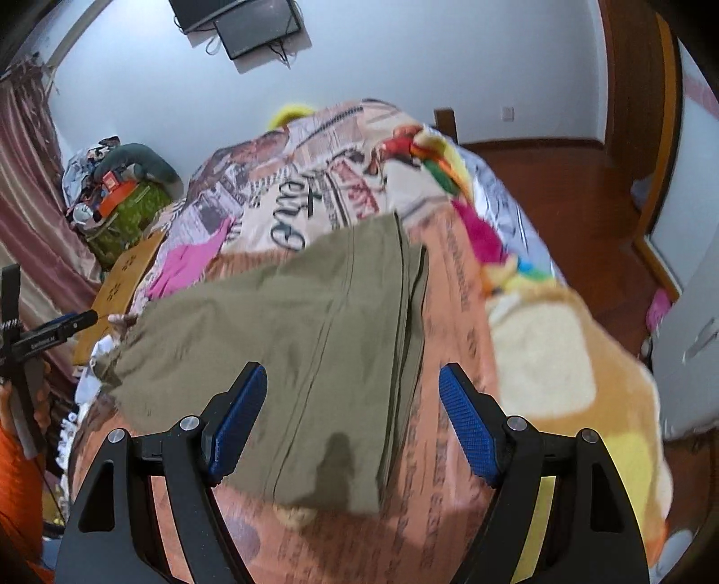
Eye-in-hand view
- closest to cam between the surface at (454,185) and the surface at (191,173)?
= surface at (454,185)
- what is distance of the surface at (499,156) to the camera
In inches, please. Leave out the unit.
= 52.8
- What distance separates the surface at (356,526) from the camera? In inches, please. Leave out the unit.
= 5.3
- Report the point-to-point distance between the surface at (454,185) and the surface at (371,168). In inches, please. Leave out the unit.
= 6.4
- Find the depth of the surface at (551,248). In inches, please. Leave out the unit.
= 34.2
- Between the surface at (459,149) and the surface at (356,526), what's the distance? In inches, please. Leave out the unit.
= 22.2
